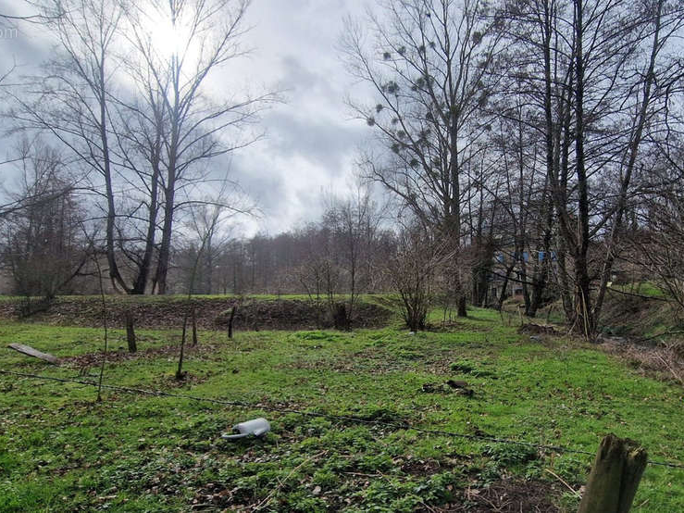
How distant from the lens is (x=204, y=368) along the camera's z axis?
25.9 feet

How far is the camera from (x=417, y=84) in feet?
64.6

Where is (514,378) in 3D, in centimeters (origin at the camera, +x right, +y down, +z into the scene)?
(258, 182, 642)

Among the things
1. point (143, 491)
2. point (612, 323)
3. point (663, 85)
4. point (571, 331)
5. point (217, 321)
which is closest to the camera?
point (143, 491)

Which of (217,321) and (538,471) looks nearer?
(538,471)

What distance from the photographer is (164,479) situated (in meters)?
3.60

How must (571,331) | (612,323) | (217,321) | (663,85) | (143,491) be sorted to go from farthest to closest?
1. (217,321)
2. (612,323)
3. (571,331)
4. (663,85)
5. (143,491)

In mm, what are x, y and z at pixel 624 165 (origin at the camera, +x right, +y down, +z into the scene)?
(6807, -2199, 9958)

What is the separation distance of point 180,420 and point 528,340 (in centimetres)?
808

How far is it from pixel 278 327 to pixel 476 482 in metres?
14.2

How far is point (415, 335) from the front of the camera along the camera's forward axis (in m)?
11.3

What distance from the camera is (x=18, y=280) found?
18.5m

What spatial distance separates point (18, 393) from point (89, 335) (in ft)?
20.4

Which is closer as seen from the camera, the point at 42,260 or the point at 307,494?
the point at 307,494

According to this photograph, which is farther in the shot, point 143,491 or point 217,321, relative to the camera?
point 217,321

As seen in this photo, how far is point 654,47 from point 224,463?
1222 centimetres

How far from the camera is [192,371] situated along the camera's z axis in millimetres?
7561

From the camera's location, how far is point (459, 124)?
19.3 meters

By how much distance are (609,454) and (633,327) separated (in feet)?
48.1

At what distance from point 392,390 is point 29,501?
3.80 meters

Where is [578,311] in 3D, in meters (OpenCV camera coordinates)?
(6.09, 1.43, 10.82)

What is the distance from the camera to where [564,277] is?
11.5 meters

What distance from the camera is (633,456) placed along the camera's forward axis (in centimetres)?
144
